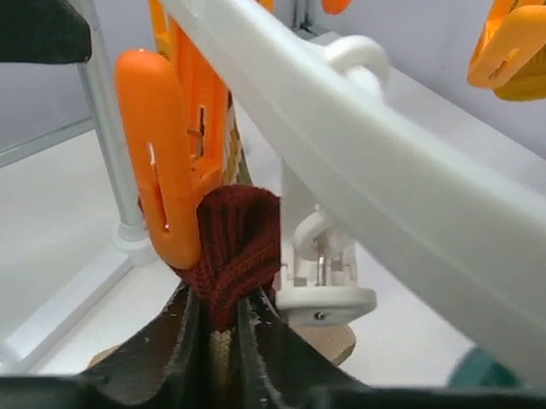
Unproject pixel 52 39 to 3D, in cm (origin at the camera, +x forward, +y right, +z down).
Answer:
(15.8, -7.3, -5.5)

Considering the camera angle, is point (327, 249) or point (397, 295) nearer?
point (327, 249)

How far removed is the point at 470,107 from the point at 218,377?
0.669m

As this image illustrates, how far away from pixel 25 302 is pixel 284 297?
43.2cm

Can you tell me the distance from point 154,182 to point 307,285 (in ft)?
0.145

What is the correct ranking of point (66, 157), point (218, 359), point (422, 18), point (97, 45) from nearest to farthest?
point (218, 359) < point (97, 45) < point (66, 157) < point (422, 18)

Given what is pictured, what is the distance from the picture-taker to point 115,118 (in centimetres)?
38.4

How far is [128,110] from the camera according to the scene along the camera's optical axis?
0.100 metres

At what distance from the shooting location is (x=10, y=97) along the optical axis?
65.8 centimetres

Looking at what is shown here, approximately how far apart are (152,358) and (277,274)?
49mm

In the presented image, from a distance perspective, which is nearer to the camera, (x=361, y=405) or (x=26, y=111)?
(x=361, y=405)

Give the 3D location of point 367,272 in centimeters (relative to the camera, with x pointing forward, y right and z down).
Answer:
(49.9, 9.4, 6.9)

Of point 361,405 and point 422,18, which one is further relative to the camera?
point 422,18

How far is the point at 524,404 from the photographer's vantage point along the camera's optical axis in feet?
0.114

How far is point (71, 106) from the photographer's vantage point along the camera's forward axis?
723 mm

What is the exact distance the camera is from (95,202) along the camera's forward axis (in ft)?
1.822

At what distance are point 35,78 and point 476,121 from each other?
1.996 feet

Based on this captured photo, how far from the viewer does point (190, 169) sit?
111 mm

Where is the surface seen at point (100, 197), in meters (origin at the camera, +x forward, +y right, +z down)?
(0.562, -0.204, -0.009)

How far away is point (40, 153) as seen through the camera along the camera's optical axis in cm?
61.0

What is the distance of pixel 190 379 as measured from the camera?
0.291 ft

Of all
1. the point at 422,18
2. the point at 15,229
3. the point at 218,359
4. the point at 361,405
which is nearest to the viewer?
the point at 361,405

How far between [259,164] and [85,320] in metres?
0.272
